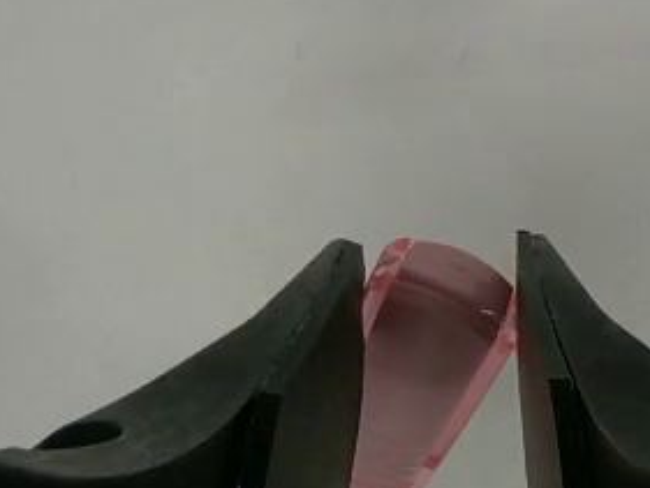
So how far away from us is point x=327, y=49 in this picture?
11.9 inches

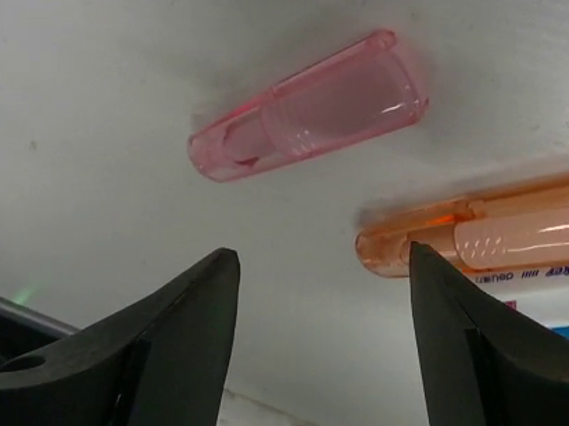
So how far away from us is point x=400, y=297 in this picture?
8.1 inches

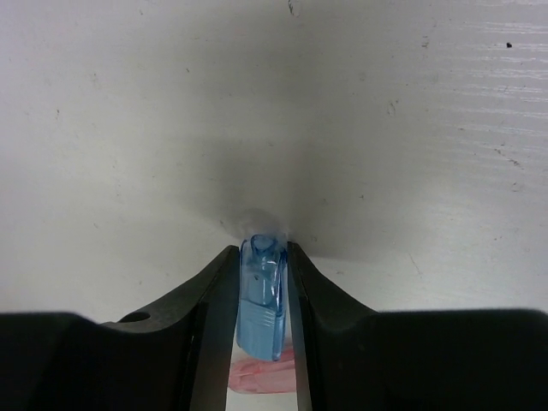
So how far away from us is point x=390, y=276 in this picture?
5.5 inches

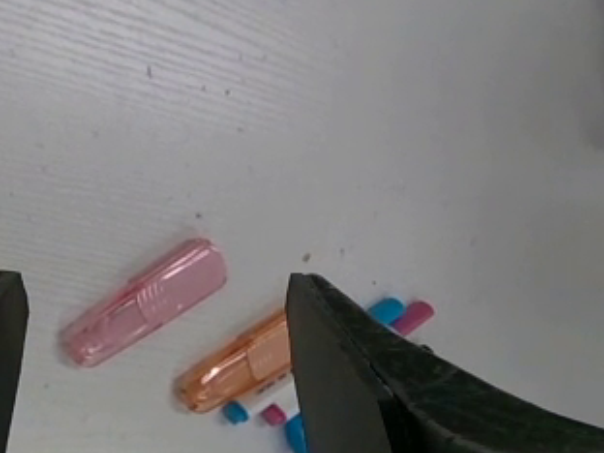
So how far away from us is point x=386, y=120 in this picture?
17.2 inches

